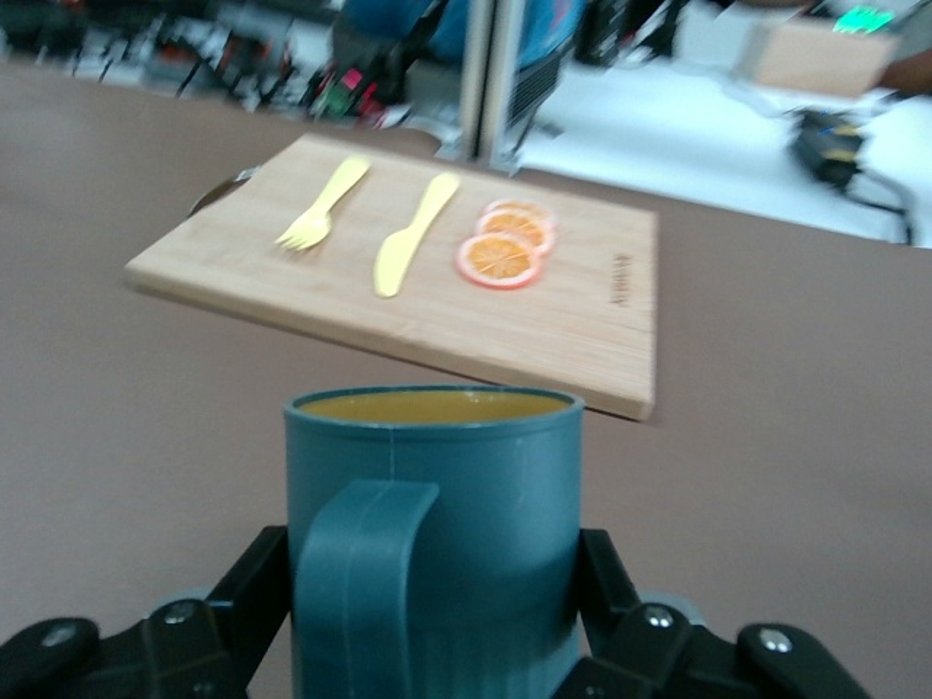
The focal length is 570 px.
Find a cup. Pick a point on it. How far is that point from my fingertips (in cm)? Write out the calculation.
Where the fingertips would meet: pixel (435, 569), depth ~ 16.4 cm
Cup: pixel (434, 494), depth ~ 11.5 cm
Ahead = object depth - fingertip depth = 11.5 - 16.4 = -4.9 cm
Right of the fingertips ~ 0.3 cm
Down from the fingertips ~ -3.4 cm
Straight-line distance = sqrt(ahead**2 + right**2 + down**2) = sqrt((-4.9)**2 + 0.3**2 + (-3.4)**2) = 6.0 cm
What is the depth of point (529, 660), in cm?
12.8
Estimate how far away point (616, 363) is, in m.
0.330
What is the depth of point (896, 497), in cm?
29.6
